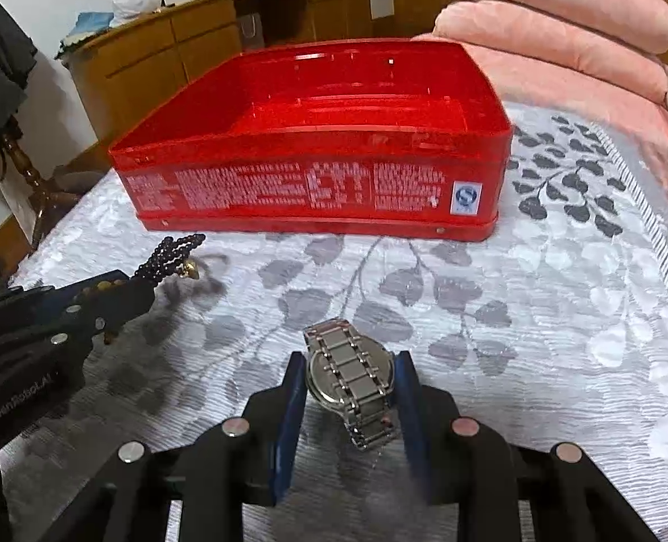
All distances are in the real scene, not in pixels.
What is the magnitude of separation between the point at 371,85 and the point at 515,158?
6.89 inches

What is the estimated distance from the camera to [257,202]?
194 mm

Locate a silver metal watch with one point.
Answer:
(349, 376)

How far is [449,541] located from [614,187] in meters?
0.273

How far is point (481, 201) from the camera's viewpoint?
16.6cm

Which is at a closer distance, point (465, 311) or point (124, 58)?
point (465, 311)

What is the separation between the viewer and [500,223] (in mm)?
194

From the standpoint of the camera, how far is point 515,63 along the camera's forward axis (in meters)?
0.599

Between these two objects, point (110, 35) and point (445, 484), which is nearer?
point (445, 484)

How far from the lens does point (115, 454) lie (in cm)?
6.2

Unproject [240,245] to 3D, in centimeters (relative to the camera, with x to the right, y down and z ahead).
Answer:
(-5.6, -1.5, 20.7)

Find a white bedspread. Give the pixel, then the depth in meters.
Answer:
[548,303], 0.152 meters

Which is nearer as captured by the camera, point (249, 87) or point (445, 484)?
point (445, 484)

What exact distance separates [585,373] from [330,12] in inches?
97.79

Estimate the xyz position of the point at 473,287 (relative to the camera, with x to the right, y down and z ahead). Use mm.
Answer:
(70, 8, 166)

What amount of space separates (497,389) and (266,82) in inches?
14.54

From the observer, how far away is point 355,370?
110 millimetres

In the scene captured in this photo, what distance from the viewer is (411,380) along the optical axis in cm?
9.6

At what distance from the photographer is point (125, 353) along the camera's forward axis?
0.533 ft
